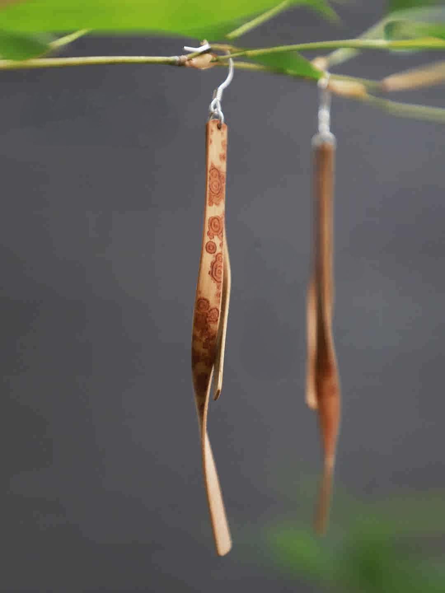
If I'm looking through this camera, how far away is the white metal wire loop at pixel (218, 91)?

24.2 centimeters

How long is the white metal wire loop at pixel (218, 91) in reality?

2.0 centimeters

